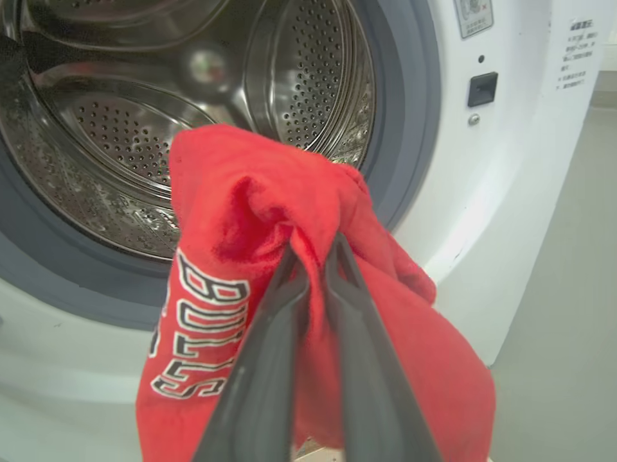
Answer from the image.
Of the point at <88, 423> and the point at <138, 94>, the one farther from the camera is the point at <138, 94>.
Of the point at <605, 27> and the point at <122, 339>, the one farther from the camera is the point at <122, 339>.
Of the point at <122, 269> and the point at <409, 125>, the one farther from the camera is the point at <122, 269>.
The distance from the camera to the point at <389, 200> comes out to 10.7 inches.
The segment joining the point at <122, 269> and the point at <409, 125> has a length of 11.2 inches.
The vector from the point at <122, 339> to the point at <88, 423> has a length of 4.3 inches.
